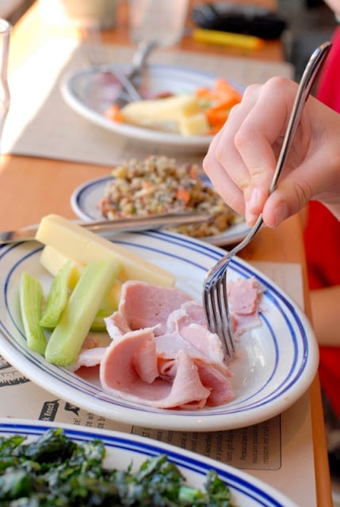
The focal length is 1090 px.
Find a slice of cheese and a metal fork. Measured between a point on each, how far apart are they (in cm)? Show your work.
Slice of cheese: at (97, 249), depth: about 75.8 cm
Metal fork: at (219, 269), depth: about 72.4 cm
Difference across the image: about 8.4 cm
Depth difference = 75.8 - 72.4 = 3.4 cm
Total distance = sqrt(difference across the image^2 + depth difference^2) = sqrt(8.4^2 + 3.4^2) = 9.1 cm
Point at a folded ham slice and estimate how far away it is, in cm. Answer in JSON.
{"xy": [169, 347], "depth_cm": 66.5}
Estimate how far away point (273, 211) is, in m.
0.653
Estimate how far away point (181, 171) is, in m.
0.885
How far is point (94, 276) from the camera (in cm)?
72.4
